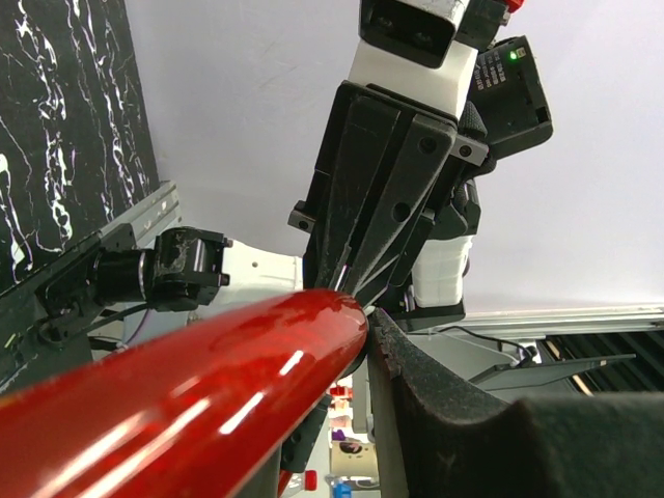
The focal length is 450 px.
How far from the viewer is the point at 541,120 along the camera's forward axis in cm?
27.7

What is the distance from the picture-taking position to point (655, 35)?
0.657m

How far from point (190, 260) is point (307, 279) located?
26.7cm

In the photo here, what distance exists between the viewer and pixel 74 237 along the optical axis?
482mm

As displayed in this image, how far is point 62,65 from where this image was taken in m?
0.476

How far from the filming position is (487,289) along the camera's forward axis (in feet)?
2.780

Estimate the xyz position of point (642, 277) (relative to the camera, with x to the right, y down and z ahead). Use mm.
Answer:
(590, 54, 838)

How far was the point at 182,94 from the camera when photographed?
0.708 meters

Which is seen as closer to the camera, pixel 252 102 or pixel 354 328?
pixel 354 328

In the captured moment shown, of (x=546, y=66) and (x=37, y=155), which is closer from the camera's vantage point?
(x=37, y=155)

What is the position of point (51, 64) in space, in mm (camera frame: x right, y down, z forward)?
(-287, -188, 457)

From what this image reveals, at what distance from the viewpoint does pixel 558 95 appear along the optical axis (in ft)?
2.279

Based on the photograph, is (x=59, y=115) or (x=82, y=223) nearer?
(x=59, y=115)

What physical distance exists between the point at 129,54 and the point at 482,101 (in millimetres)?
560

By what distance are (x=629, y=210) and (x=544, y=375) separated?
0.327 meters

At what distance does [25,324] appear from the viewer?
0.401 metres

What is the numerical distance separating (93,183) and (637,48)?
2.574 feet

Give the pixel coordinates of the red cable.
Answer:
(162, 405)
